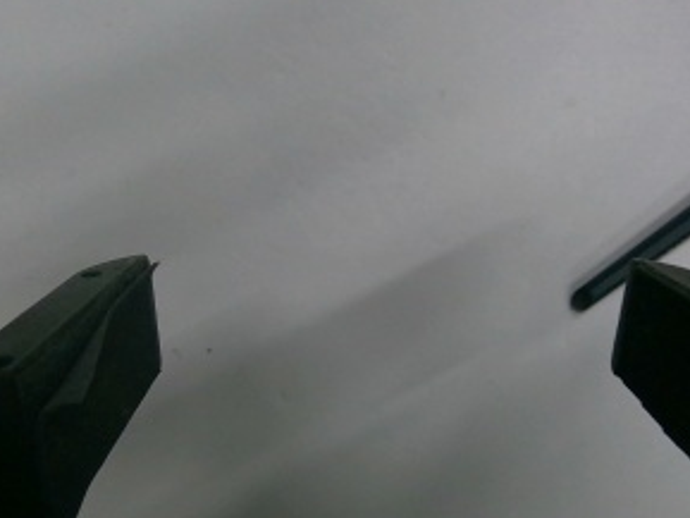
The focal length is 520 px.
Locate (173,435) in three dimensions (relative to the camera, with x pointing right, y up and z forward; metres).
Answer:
(-0.039, -0.040, 0.118)

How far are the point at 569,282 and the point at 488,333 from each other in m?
0.024

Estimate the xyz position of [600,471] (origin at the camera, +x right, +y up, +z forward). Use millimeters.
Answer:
(63, -52, 128)

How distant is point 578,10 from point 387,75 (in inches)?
2.04

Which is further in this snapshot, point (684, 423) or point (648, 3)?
point (648, 3)

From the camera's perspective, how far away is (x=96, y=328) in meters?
0.072

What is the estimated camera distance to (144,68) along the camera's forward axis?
0.119 meters

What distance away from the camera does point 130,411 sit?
0.270 feet

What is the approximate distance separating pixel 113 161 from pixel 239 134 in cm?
3.0

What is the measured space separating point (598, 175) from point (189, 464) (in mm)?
120

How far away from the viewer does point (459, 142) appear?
0.126 meters

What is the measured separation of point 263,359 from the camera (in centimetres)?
12.0

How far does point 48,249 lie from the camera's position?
0.116 metres

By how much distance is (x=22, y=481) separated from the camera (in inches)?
2.41

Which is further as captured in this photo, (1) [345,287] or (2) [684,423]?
(1) [345,287]

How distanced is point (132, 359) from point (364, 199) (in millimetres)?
64

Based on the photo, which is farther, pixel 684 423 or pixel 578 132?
pixel 578 132

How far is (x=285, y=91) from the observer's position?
12.2 centimetres

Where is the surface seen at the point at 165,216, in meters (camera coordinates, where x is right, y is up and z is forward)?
(-0.041, 0.010, 0.119)

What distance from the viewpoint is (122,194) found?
11.8cm

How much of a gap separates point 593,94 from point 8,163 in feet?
0.461
